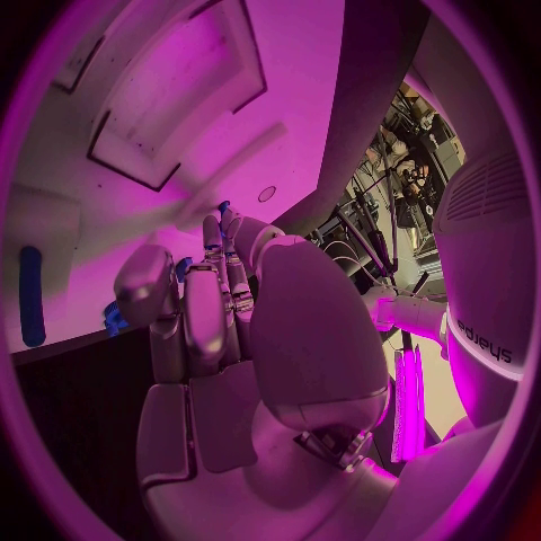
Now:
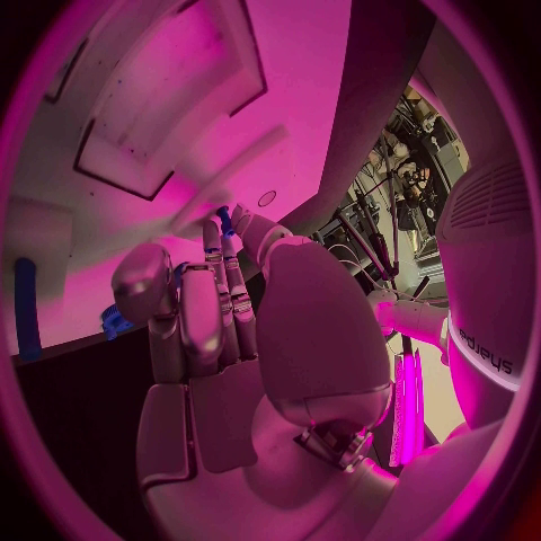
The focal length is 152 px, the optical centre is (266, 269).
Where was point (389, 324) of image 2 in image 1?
[389, 319]
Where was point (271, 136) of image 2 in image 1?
[270, 133]
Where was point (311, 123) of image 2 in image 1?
[309, 120]
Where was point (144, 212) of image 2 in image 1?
[150, 205]
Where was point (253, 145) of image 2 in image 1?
[253, 142]
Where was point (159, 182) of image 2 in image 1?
[167, 173]
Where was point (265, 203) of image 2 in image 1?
[265, 198]
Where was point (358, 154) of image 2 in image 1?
[356, 151]
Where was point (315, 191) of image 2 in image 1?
[313, 187]
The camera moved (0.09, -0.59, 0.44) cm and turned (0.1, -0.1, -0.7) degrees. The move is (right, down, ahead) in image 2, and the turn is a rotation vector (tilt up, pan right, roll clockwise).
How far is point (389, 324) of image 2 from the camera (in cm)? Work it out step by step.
Same point in image 1: (389, 319)
Lens distortion: too large to triangulate
Depth: about 38.7 cm
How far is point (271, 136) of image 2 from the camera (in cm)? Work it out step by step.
Same point in image 1: (270, 133)
Lens distortion: too large to triangulate
Depth: about 9.0 cm
